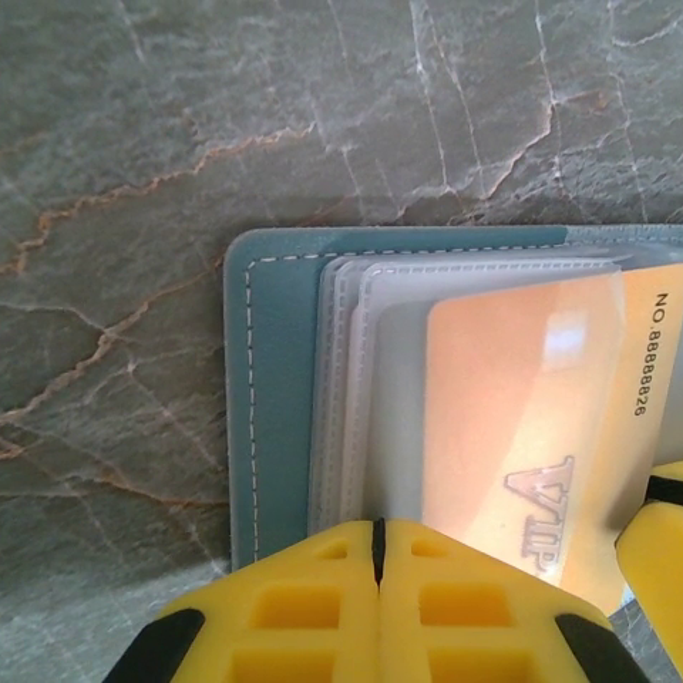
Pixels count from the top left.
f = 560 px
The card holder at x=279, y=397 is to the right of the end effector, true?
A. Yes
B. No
B. No

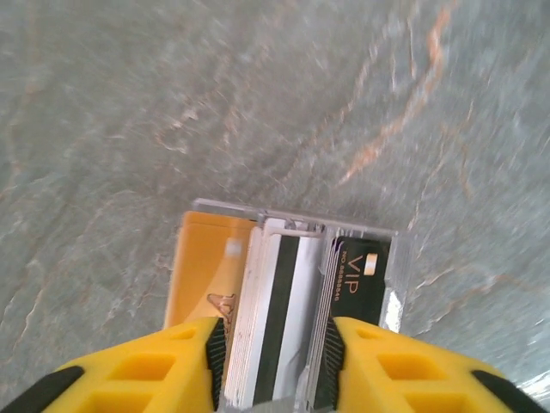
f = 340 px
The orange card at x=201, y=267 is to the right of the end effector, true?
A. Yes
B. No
B. No

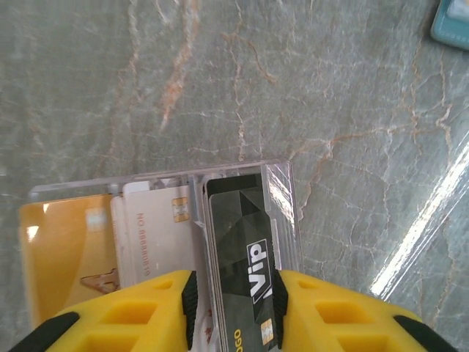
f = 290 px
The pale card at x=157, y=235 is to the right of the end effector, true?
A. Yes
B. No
B. No

